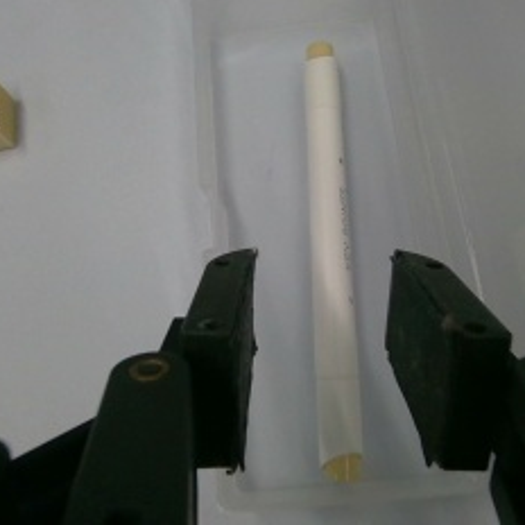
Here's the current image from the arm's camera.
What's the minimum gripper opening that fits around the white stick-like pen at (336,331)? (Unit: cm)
Around 1.3 centimeters, I'd say.
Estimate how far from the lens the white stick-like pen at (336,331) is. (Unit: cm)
Roughly 15.4 centimeters.
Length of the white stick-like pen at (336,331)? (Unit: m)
0.147 meters end to end.
